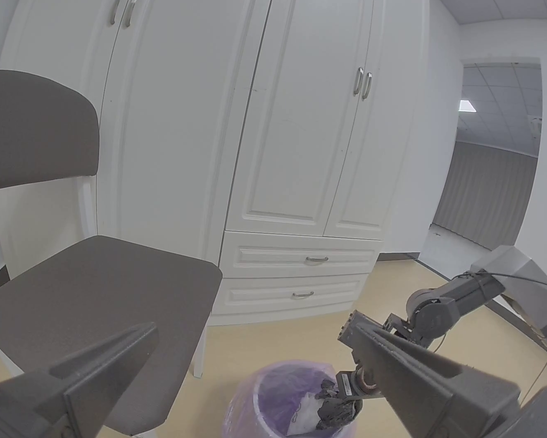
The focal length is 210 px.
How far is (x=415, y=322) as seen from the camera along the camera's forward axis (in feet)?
0.723

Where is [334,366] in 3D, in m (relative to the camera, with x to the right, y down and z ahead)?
(0.262, 0.595, 0.752)

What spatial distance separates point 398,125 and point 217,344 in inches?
46.15

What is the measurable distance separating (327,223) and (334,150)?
0.280 m

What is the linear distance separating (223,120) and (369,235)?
804 millimetres

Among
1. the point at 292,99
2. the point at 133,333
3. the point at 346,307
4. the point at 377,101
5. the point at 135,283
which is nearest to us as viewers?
the point at 133,333

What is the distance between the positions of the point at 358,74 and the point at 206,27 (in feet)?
1.761

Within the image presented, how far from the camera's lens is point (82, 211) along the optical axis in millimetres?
428

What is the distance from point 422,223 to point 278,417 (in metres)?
2.410

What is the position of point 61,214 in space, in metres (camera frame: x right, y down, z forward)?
(-0.615, -0.016, 0.444)

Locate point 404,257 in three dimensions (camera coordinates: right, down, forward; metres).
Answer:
(1.492, 0.424, 2.218)

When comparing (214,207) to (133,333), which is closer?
(133,333)

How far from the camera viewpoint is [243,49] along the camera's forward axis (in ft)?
1.670

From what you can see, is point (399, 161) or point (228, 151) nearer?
point (228, 151)

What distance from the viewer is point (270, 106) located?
601mm

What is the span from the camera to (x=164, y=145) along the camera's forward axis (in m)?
0.524

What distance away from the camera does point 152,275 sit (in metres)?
0.377

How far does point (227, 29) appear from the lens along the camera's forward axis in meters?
0.470

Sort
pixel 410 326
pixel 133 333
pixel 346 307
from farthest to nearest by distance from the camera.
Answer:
pixel 346 307 > pixel 410 326 > pixel 133 333

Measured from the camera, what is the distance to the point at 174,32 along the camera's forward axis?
0.422 m

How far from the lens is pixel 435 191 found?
2.053 meters

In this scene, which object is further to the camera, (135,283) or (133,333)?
(135,283)

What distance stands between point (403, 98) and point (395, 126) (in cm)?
13.5
